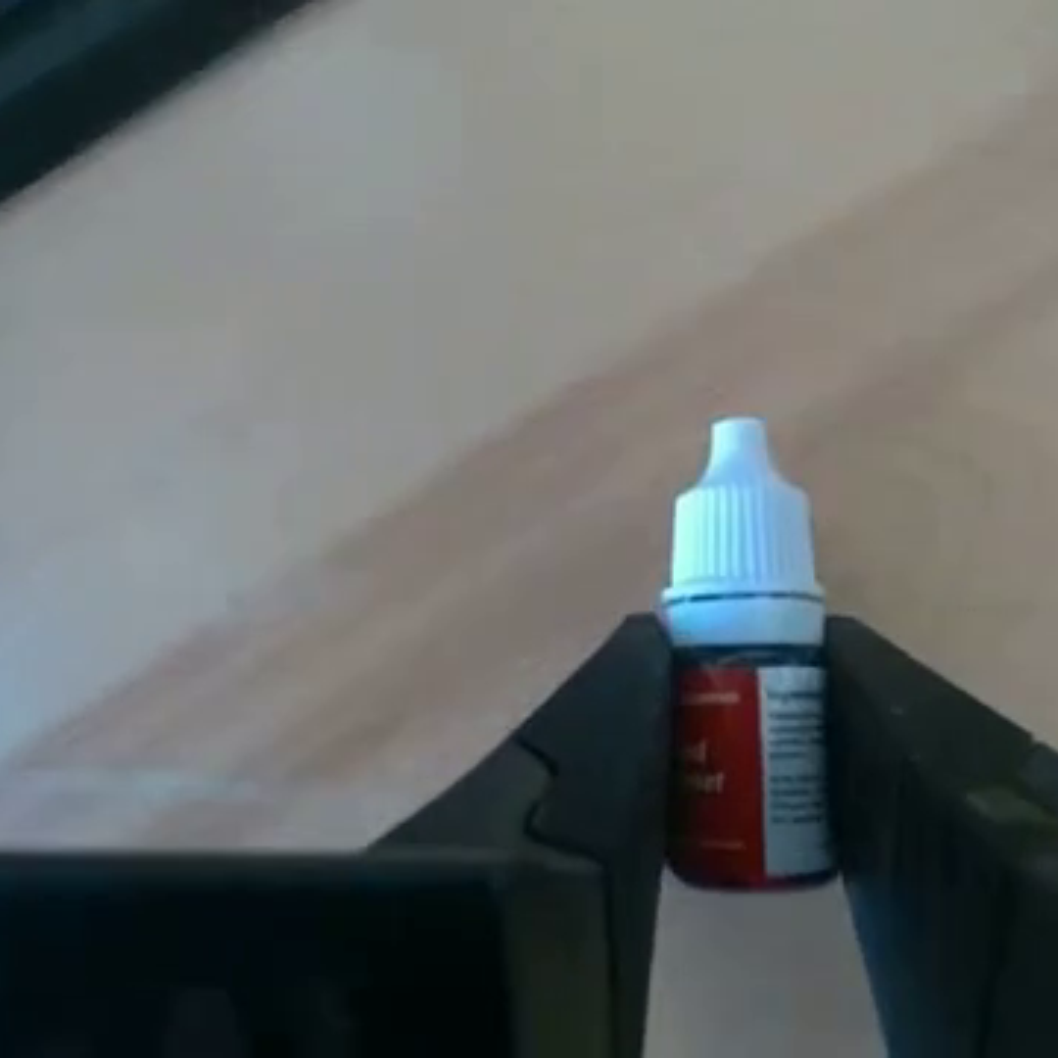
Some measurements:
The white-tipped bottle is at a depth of 9.5 cm.
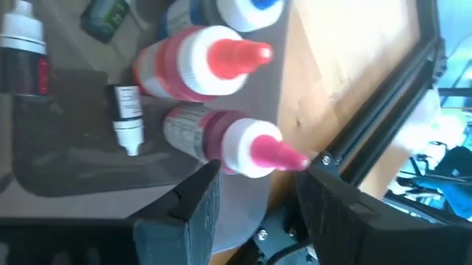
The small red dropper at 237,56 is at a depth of 9.6 cm.
